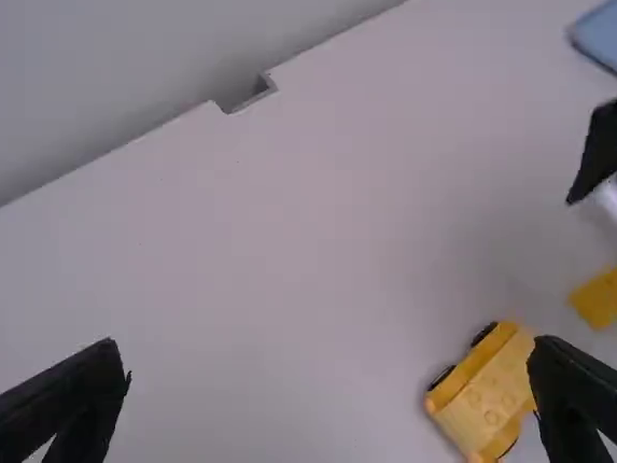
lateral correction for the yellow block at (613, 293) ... right
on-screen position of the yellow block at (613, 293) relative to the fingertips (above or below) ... above
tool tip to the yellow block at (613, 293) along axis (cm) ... 21.0
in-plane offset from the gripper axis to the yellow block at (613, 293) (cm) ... right 23.8, down 14.3
